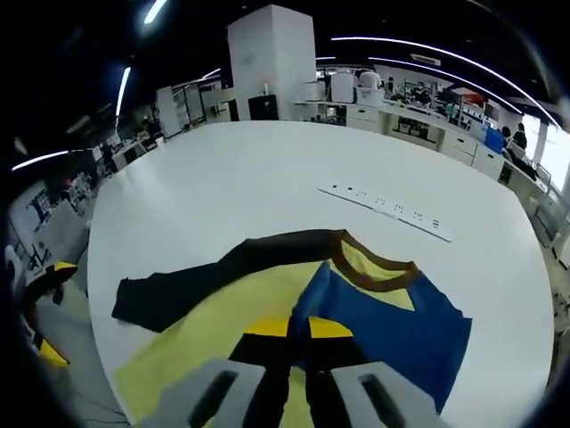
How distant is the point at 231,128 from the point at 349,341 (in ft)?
3.902

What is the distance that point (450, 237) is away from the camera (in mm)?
266

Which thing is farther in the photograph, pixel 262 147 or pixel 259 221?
pixel 262 147

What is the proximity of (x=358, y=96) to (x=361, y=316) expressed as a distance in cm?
228.5

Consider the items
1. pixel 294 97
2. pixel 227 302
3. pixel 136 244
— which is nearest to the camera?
pixel 227 302

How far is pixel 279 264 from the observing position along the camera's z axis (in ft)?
0.844

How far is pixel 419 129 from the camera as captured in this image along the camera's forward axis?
3031 millimetres

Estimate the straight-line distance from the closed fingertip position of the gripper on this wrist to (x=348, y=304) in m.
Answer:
0.098

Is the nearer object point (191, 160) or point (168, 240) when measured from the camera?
point (168, 240)

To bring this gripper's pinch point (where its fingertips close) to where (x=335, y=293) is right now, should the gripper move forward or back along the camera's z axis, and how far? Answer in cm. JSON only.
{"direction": "forward", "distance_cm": 8.7}

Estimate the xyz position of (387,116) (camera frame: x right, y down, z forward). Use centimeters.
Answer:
(124.0, -147.9, 194.2)

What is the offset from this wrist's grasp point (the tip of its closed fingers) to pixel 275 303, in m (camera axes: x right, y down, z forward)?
(-0.033, 0.033, 0.080)

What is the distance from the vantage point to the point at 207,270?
24.7 cm

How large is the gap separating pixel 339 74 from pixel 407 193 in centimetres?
208.8

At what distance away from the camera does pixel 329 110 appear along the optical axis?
265.9 centimetres

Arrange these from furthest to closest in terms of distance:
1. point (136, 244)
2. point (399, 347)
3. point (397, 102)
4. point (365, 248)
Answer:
point (397, 102)
point (136, 244)
point (365, 248)
point (399, 347)

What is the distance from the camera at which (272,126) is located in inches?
34.34

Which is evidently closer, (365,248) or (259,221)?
(365,248)

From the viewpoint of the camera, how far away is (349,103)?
5.759ft

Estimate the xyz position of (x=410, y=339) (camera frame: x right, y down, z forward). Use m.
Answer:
(0.134, 0.129, 0.159)

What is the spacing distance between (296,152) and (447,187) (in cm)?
47.4

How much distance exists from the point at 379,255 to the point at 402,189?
0.216 meters

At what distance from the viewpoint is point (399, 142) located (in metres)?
0.631

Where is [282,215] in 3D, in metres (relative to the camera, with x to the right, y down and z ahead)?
(-0.021, -0.023, 0.347)

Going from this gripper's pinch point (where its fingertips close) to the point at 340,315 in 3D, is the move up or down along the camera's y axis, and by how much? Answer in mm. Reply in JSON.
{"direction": "down", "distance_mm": 41}

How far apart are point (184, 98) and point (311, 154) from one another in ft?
21.109

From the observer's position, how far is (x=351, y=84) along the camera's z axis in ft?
5.260
